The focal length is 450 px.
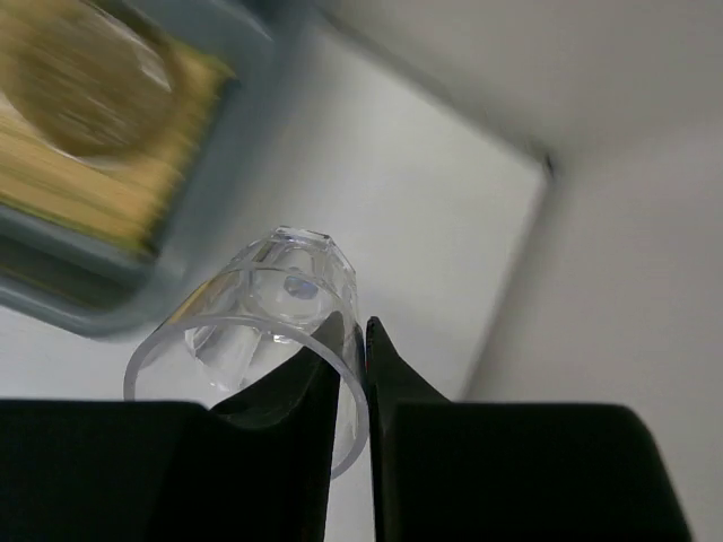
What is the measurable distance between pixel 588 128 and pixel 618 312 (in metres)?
0.19

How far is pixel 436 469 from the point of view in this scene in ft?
0.10

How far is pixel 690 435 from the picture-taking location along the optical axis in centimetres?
32.8

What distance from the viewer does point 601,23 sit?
331 mm

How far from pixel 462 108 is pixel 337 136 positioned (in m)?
0.15

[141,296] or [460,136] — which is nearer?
[141,296]

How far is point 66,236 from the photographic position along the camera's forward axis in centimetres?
41.4

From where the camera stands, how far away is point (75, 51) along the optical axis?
1.372ft

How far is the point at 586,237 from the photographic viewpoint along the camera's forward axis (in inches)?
20.93

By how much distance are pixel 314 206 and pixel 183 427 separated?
18.94 inches

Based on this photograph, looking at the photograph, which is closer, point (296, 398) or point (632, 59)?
point (296, 398)

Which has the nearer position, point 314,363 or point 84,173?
point 314,363

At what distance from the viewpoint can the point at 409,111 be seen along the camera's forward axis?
1.774ft

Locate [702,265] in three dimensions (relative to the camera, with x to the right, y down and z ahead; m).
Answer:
(0.287, -0.002, 0.381)

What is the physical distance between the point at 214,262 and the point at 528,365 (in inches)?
14.78

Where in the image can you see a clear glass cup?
(254, 334)

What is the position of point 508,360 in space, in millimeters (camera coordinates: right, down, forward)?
(173, 117, 558)

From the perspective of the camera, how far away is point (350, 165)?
0.52m
